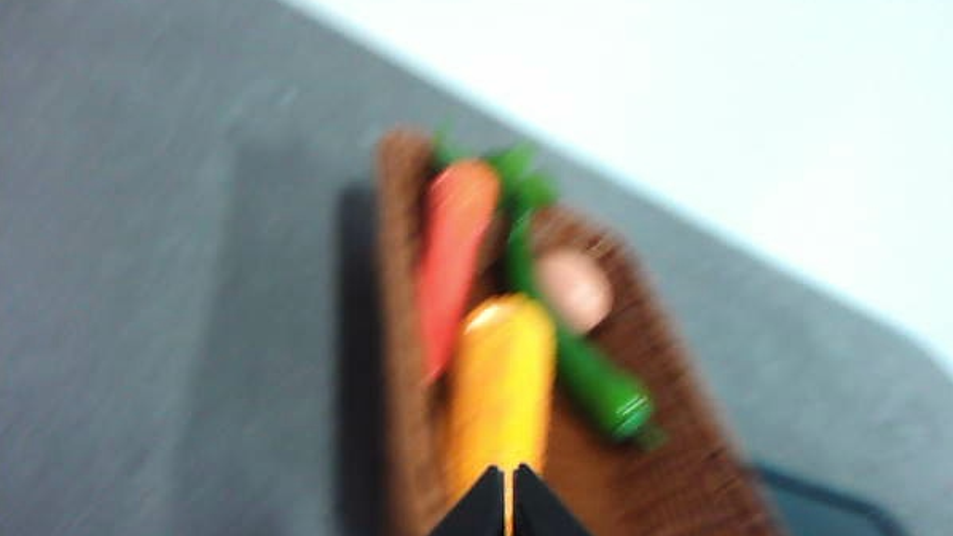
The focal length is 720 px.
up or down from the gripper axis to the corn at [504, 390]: down
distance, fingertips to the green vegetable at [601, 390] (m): 0.27
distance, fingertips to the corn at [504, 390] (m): 0.18
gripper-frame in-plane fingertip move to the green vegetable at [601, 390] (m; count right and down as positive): [0.05, 0.11]
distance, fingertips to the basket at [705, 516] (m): 0.26
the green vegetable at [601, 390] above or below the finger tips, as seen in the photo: above
